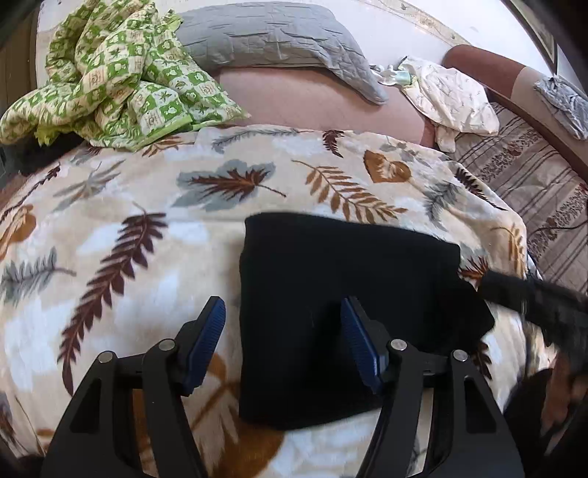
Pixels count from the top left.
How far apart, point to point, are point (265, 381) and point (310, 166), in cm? Around 32.6 cm, point to point.
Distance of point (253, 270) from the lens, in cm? 14.8 cm.
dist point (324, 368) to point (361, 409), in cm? I'd say 4.2 cm.
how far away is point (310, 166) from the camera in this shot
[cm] I'd say 36.0 cm.
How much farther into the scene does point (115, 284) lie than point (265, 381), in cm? Roughly 6.0 cm farther from the camera.
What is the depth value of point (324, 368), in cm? Roughly 11.3 cm from the viewpoint.
